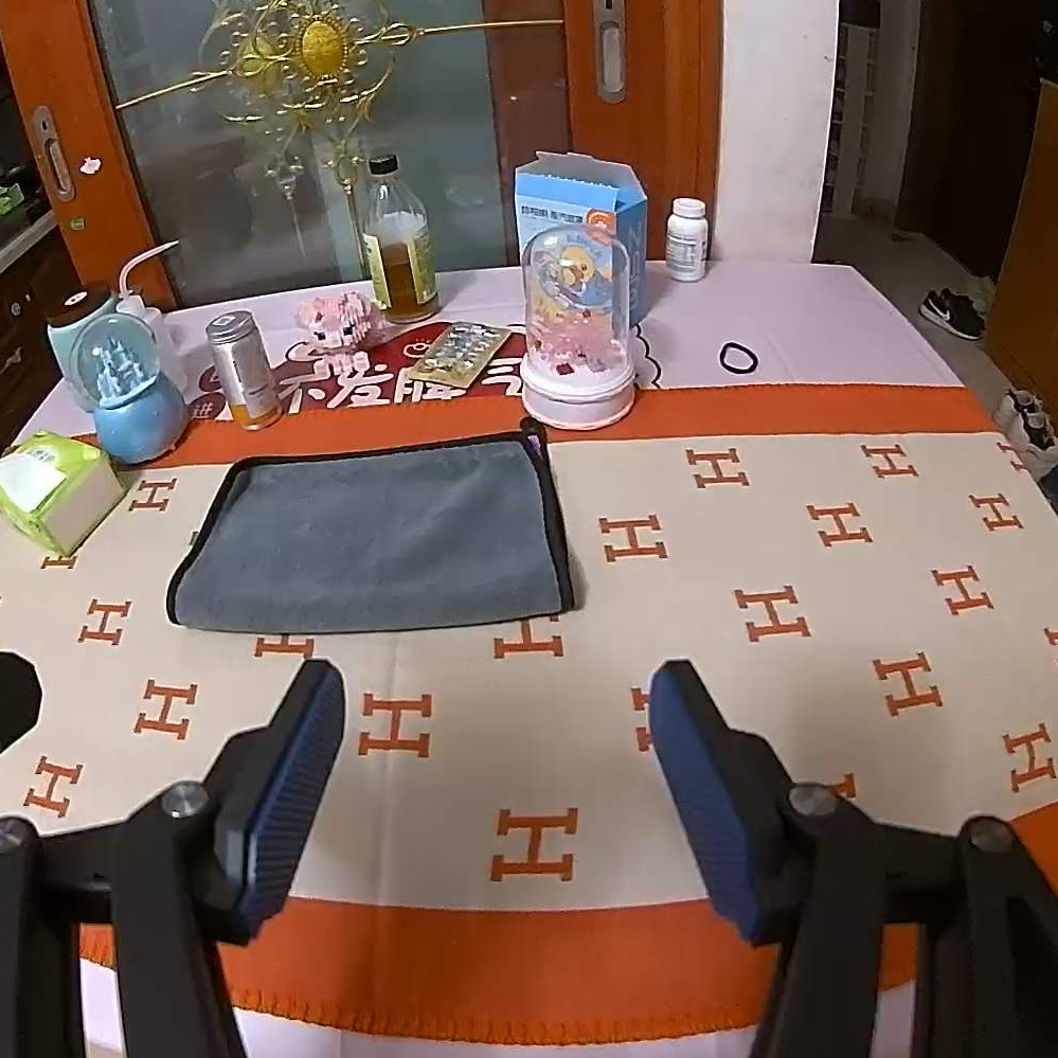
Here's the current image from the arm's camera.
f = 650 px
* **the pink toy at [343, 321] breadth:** 8.5 cm
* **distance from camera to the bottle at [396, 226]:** 65.8 cm
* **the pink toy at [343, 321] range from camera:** 64.2 cm
